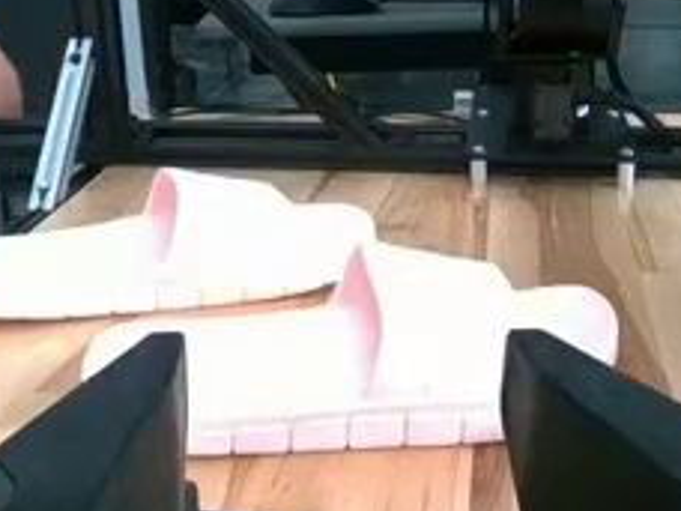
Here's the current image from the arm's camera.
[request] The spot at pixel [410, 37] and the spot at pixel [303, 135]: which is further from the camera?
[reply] The spot at pixel [410, 37].
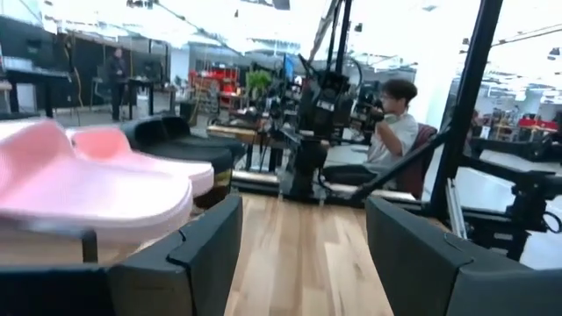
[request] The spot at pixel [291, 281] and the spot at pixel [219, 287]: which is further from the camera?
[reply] The spot at pixel [291, 281].
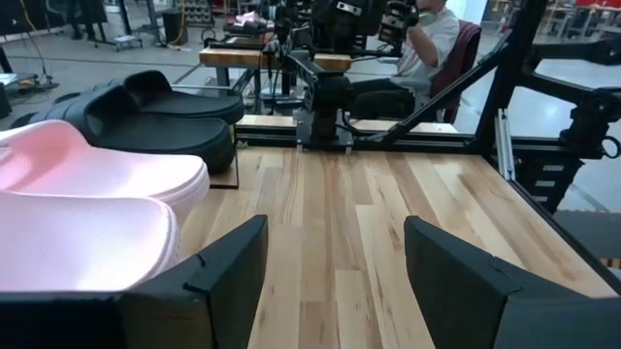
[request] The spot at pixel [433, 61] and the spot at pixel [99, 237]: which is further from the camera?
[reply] The spot at pixel [433, 61].
